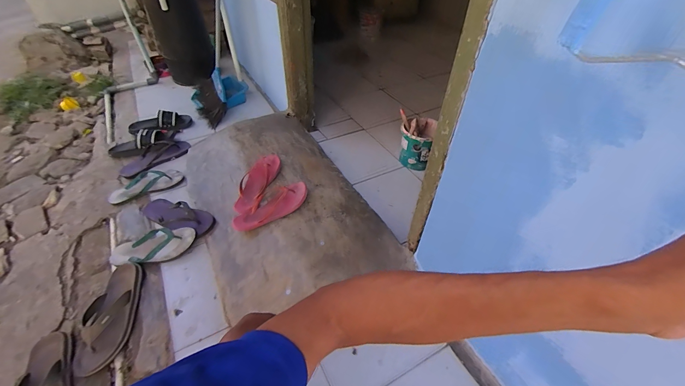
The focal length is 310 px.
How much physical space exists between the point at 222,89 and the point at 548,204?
4.840 ft

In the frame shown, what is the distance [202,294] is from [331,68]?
1619 millimetres

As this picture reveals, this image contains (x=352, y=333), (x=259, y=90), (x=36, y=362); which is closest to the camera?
(x=352, y=333)

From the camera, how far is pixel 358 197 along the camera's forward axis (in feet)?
3.320

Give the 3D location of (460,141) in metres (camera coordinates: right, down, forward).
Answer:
(0.219, -0.095, 0.574)

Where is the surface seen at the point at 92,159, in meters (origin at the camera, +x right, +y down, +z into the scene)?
(-1.139, -0.150, 1.403)

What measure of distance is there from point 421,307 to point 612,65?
0.345 m

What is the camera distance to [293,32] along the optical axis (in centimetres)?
115.7

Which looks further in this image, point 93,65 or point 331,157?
point 93,65

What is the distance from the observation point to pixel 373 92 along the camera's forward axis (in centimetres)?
178.9

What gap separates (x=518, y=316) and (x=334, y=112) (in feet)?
4.848

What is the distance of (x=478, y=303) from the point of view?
227mm

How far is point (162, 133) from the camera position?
1.333 metres

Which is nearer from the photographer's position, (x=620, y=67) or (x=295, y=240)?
(x=620, y=67)

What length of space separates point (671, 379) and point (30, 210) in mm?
1814

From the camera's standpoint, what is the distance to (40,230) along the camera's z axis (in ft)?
3.644

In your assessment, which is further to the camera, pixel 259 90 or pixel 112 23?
pixel 112 23

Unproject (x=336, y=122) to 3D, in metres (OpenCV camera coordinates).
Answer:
(-0.032, -0.355, 1.548)

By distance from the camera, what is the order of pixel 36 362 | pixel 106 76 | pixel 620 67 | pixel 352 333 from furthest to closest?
pixel 106 76, pixel 36 362, pixel 620 67, pixel 352 333

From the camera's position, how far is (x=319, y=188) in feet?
3.397

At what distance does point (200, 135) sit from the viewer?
4.751ft

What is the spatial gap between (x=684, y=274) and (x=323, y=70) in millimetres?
2019

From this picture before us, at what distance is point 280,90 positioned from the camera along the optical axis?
1655 millimetres
